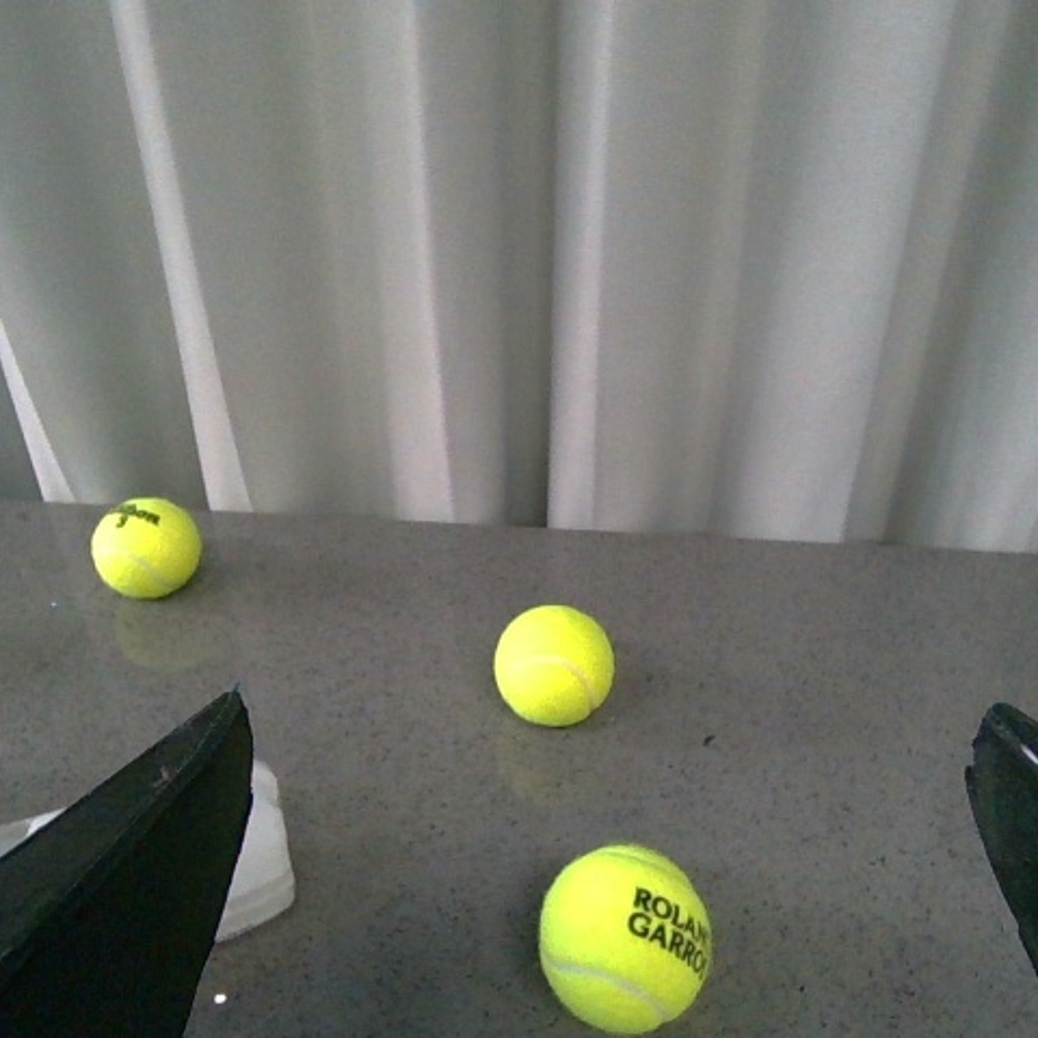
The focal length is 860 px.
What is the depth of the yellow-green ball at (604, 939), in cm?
32.8
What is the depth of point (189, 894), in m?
0.09
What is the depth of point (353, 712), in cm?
50.3
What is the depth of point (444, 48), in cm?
50.8
